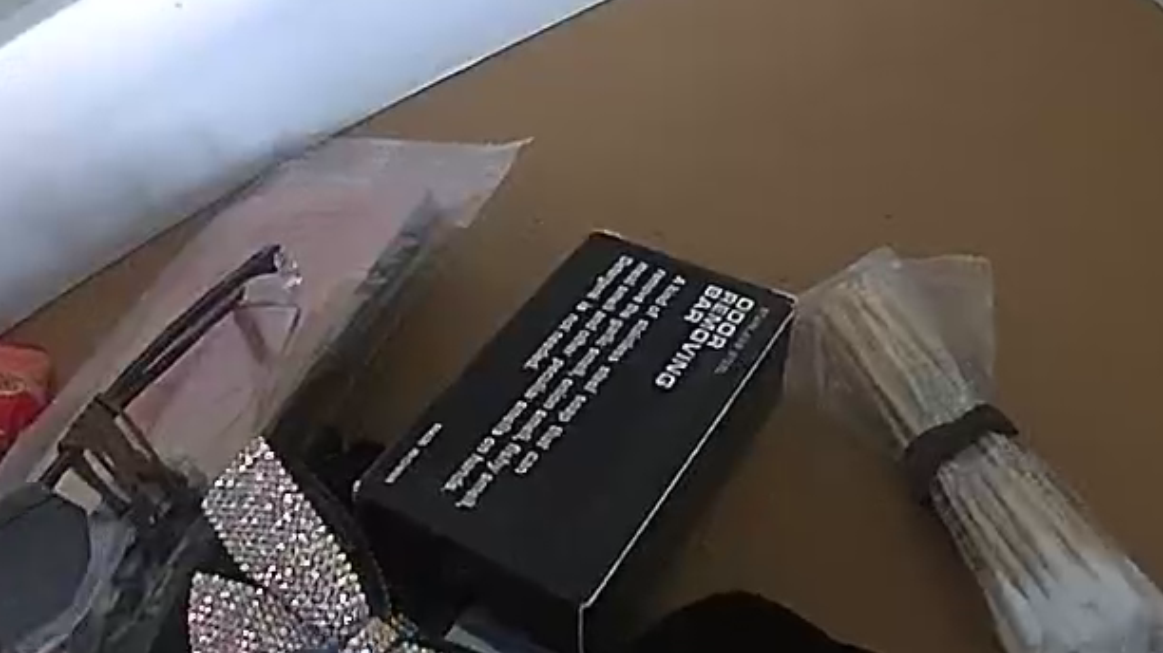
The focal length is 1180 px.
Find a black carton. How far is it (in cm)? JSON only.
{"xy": [531, 507], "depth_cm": 24.2}
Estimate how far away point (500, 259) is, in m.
0.33
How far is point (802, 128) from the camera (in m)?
0.36
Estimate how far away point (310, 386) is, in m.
0.28
